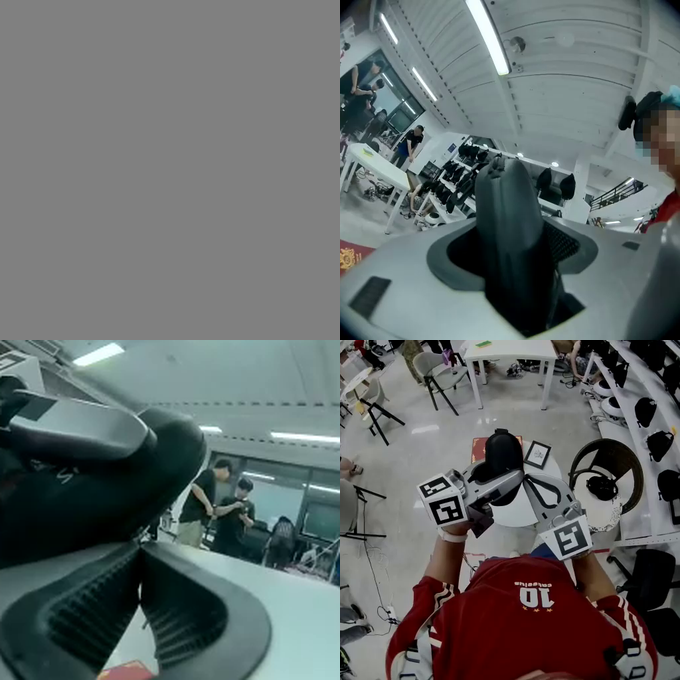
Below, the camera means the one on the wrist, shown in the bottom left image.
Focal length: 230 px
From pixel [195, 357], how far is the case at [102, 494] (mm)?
It comes to 2972 mm.

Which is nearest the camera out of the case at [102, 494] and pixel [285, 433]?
It's the case at [102, 494].

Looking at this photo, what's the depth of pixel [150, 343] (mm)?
That's 2312 mm.

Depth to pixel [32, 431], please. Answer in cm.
Roughly 9.5 cm.

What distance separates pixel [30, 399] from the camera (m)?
Estimated at 0.104 m.

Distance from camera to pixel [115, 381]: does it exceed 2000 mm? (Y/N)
Y.

